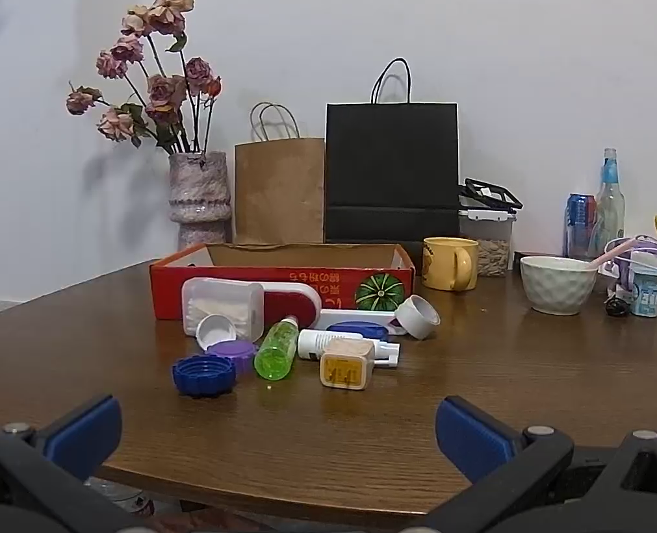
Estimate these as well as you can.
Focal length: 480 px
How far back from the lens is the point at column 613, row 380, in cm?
Close to 40.2 centimetres.
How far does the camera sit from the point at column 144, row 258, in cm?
Estimated at 114.9 centimetres.
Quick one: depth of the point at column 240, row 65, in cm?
Somewhere near 102.1 centimetres.
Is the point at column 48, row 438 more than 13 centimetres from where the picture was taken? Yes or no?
no
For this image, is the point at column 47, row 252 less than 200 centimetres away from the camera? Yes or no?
yes
